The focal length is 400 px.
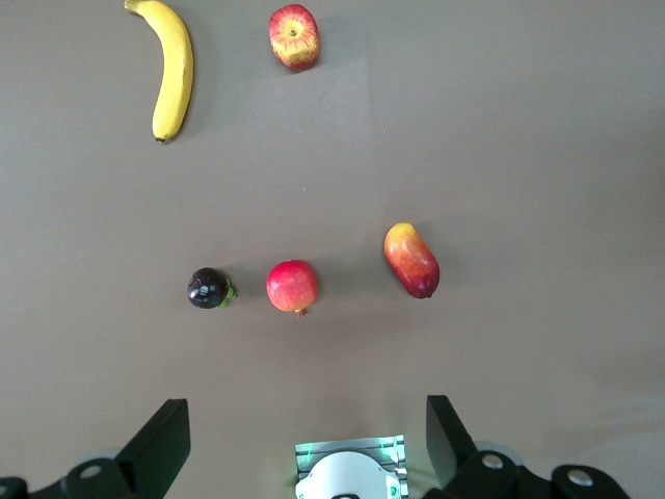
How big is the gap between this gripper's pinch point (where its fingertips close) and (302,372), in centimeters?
54.3

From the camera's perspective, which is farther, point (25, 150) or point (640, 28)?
point (25, 150)

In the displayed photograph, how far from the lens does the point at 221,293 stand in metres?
0.611

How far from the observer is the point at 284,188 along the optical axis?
24.27 inches

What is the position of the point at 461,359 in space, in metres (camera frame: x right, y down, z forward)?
(0.214, 0.178, 0.681)

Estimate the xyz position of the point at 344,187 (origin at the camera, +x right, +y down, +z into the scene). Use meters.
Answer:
(0.013, -0.101, 0.616)

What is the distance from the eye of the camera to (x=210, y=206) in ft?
2.042

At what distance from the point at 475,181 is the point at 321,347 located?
363 millimetres

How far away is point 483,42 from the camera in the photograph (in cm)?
56.9

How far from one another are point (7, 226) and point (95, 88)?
0.261 m

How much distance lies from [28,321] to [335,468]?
22.61 inches

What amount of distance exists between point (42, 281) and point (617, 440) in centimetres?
103.1

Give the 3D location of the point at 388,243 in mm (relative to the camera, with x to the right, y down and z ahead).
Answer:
(78, -15, 600)

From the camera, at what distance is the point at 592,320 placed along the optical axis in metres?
0.665

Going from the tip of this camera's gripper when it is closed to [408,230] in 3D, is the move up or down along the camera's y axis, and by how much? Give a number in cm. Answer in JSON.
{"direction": "up", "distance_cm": 9.7}

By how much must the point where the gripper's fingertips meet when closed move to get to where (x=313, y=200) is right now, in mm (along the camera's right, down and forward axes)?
(-24, -145, 456)

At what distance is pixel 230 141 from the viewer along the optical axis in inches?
23.68

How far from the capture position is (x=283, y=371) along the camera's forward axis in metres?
0.687

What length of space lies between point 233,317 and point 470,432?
46.5cm

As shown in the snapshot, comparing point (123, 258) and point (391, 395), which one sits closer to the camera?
point (123, 258)

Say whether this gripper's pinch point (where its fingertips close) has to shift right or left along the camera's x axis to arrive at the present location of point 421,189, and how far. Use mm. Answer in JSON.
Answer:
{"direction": "right", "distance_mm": 141}

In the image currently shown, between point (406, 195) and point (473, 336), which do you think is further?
point (473, 336)

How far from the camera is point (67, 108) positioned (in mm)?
590

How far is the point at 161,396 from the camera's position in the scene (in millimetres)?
698

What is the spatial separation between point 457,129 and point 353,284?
11.18 inches
